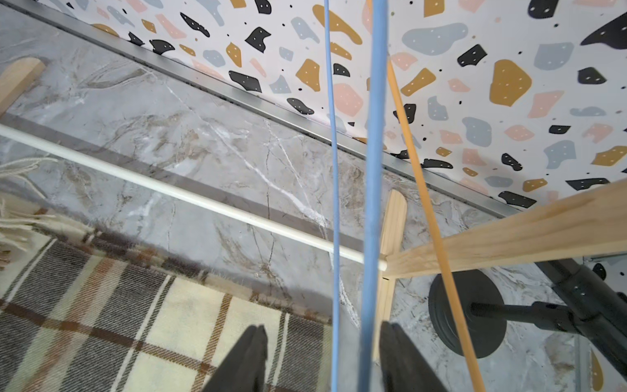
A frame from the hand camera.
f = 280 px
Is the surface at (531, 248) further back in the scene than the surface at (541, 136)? No.
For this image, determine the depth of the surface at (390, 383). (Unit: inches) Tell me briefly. 3.3 inches from the camera.
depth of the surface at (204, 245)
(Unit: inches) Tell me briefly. Roughly 15.0 inches.
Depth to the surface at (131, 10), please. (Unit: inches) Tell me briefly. 16.3 inches or so.
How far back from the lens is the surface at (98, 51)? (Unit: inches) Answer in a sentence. Its depth is about 17.7 inches.
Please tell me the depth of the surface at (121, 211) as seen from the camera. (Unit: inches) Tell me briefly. 15.0 inches, roughly.
